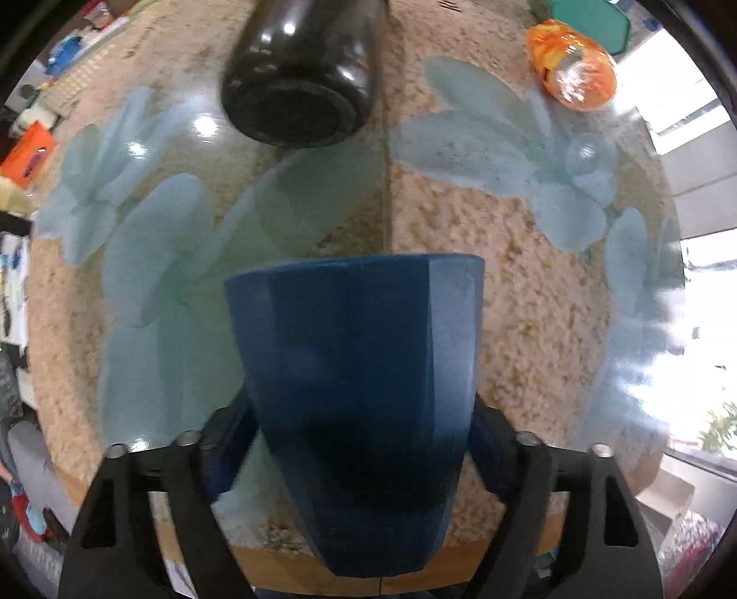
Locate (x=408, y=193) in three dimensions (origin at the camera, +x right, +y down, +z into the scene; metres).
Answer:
(0.022, -0.054, 0.127)

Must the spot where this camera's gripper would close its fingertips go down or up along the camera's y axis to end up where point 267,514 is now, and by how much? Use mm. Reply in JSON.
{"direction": "down", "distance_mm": 83}

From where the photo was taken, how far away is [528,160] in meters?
0.130

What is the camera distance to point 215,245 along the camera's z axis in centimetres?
12.2

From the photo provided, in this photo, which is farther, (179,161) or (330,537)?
(179,161)

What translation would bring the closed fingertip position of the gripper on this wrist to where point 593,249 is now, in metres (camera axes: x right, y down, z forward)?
(0.146, -0.071, 0.001)

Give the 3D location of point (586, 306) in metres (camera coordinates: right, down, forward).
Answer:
(0.135, 0.000, 0.131)

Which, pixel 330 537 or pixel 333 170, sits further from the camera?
pixel 333 170

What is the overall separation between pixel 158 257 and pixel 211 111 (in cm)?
9.4

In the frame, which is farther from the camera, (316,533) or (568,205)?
(568,205)

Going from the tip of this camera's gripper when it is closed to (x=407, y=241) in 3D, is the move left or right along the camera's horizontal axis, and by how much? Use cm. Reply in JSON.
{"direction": "right", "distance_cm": 2.1}

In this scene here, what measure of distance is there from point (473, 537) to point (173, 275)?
9.27 inches

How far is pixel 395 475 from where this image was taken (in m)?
0.064

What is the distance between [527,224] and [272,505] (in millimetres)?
208

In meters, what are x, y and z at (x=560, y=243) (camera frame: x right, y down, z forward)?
(0.113, -0.036, 0.130)

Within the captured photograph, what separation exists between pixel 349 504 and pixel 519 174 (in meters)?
0.173

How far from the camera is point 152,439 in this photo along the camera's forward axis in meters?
0.119

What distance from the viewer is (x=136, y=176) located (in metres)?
0.120

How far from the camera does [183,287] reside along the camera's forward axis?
121mm

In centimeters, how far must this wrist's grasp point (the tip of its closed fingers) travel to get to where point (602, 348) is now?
15.4

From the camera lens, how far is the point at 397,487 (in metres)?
0.065

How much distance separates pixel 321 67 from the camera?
71 mm

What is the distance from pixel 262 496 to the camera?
0.400 ft

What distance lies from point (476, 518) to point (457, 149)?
0.702ft
